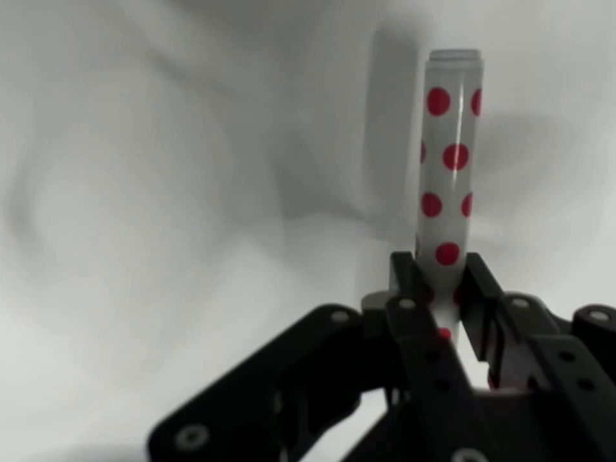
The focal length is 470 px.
**For the log: distance between the marker seen at (447, 160) and point (376, 119), in cm? A rough figure will do. Spell it out.**
Five centimetres.

**For the log: distance between point (572, 291) and point (472, 112), in cm? A rough figure will do. Spell it out.**
Thirteen centimetres.

**For the log: distance between point (477, 307) and point (262, 102), in cm? A rough figure will do. Spell it out.**
Eleven centimetres.

**For the log: distance between point (274, 187) and point (557, 384), in cm? A rough figure will do. Spell it out.**
Thirteen centimetres.

**is the marker seen at (447, 160) more distant from the lens than point (572, 291)
Reply YES or NO.**
NO.

